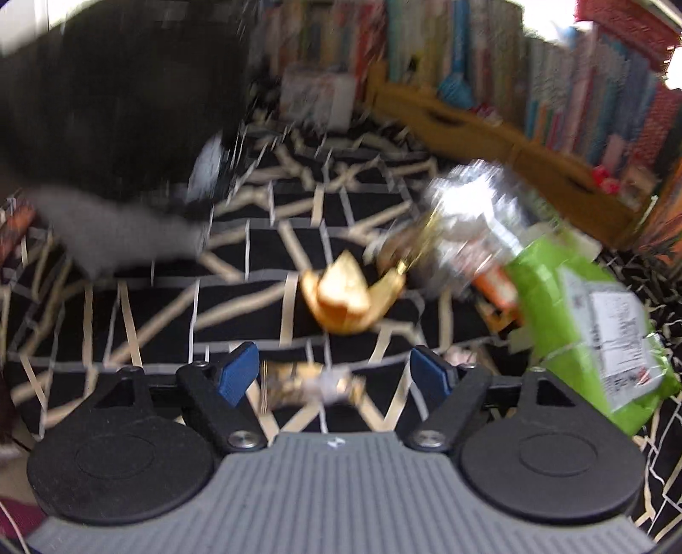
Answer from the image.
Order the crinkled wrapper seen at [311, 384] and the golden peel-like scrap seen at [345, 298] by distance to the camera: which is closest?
crinkled wrapper
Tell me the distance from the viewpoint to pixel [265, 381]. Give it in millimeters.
214
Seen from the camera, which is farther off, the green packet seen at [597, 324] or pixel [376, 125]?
pixel [376, 125]
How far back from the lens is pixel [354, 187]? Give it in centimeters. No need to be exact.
39
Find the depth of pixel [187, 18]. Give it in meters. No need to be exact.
0.12
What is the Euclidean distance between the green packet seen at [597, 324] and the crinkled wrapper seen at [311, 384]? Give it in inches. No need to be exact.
11
